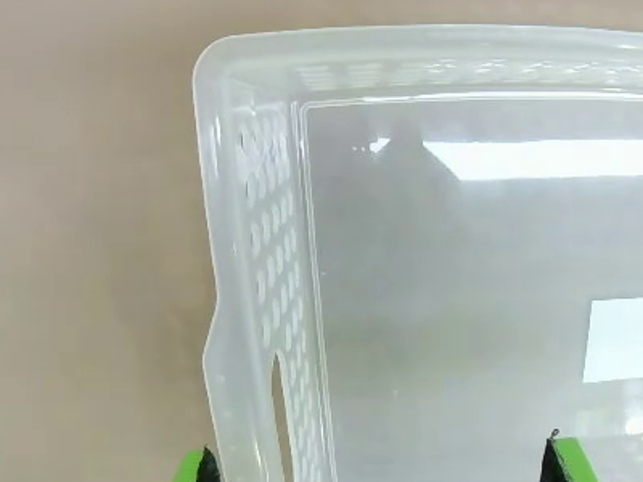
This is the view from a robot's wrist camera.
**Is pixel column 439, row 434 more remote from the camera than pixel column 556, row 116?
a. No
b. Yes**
b. Yes

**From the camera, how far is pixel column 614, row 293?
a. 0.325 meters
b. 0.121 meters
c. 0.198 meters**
c. 0.198 meters

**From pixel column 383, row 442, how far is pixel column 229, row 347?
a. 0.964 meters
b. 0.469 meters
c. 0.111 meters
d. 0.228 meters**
c. 0.111 meters

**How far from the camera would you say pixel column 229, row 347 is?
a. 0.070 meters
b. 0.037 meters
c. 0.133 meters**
c. 0.133 meters

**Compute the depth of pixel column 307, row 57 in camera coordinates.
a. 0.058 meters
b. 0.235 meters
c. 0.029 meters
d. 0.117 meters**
d. 0.117 meters

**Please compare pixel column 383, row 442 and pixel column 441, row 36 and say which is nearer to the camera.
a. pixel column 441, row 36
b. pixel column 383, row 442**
a. pixel column 441, row 36

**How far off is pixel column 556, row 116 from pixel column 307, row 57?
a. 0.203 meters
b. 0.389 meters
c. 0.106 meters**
c. 0.106 meters

